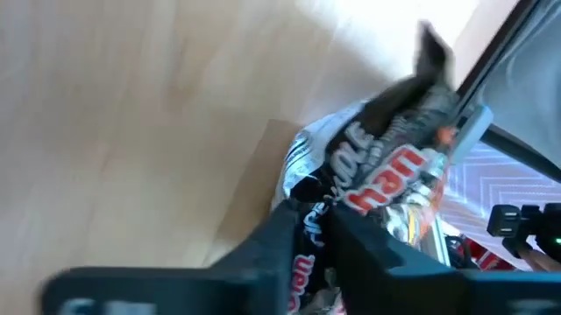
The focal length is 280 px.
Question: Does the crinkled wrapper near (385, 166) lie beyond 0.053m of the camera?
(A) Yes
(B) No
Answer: A

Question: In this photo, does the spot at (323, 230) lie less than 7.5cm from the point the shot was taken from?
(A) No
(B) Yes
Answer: A

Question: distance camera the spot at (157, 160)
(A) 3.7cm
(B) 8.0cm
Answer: B

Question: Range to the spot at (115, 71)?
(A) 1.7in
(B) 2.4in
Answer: B

